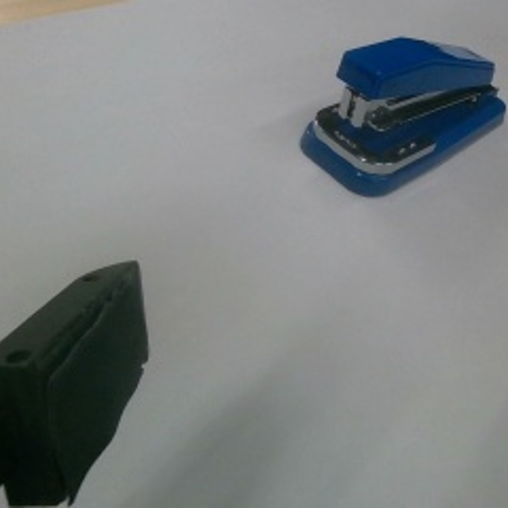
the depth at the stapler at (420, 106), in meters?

0.237 meters.

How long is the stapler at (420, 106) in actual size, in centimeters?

10.4 centimeters.

